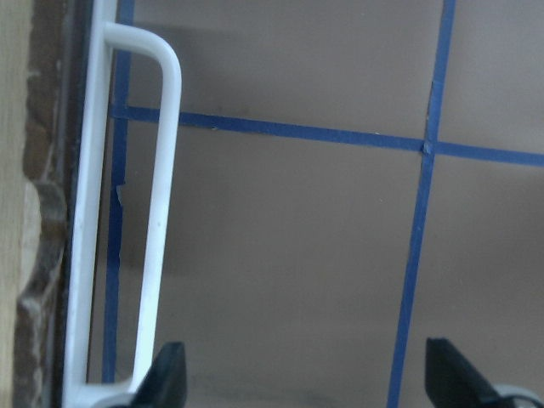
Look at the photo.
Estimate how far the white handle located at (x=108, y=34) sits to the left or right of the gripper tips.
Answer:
Estimate: 7.6 centimeters to the left.
